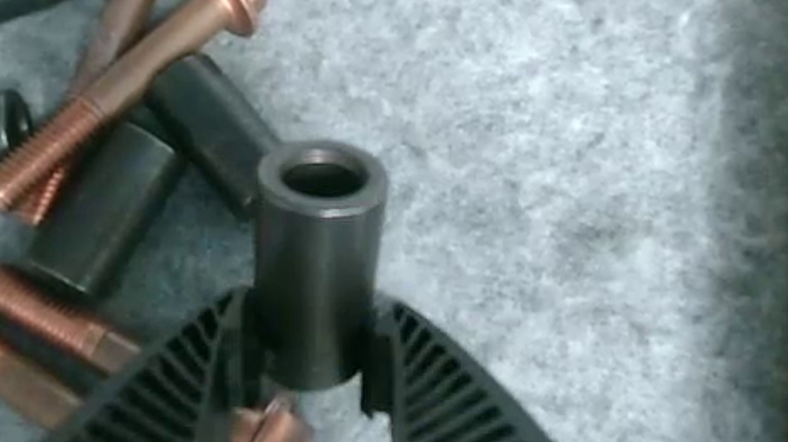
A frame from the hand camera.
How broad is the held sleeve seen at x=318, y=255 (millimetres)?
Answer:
18 mm.
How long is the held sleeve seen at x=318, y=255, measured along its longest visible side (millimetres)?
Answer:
41 mm.
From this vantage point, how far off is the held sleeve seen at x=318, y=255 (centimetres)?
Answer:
10.7 cm.
